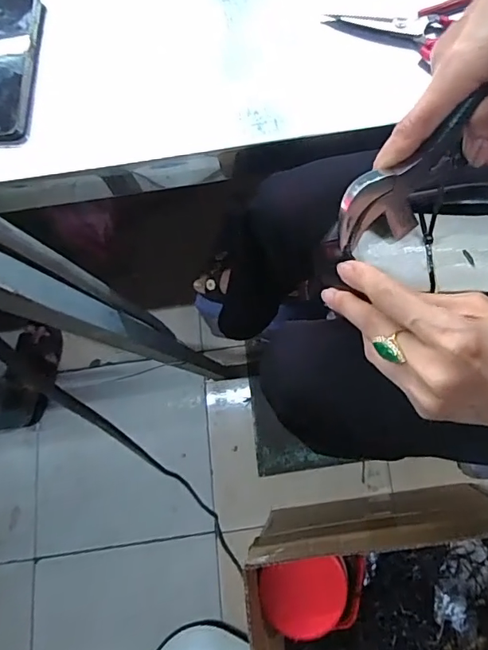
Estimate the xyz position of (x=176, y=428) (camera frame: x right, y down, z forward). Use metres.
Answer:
(-0.144, 0.225, 1.212)

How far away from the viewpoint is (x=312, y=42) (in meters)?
0.532

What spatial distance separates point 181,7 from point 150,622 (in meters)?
1.164

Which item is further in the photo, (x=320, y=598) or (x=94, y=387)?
(x=94, y=387)

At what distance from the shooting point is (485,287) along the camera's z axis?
27.4 cm

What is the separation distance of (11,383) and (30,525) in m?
0.330

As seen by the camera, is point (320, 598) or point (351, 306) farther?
point (320, 598)

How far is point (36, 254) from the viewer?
43.5 centimetres

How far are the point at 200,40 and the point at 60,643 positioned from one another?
121.3 centimetres

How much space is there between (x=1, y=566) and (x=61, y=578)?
0.143m

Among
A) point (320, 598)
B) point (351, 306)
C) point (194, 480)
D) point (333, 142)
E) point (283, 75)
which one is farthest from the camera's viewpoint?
point (194, 480)

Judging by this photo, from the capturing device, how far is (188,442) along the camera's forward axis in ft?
3.930

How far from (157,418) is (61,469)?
0.773 feet

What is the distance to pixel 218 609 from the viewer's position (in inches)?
44.69

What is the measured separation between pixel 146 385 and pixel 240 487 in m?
0.331

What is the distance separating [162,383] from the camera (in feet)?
4.109

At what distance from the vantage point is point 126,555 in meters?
1.189

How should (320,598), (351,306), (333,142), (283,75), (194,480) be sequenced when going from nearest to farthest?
(351,306) < (333,142) < (283,75) < (320,598) < (194,480)

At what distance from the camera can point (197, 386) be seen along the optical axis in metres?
1.260

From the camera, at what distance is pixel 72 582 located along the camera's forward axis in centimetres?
119.4

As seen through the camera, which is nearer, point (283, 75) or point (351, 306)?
point (351, 306)

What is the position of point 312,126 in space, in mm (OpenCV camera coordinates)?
(96, -274, 609)

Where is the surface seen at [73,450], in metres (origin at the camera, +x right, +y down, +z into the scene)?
(-0.374, 0.268, 1.225)
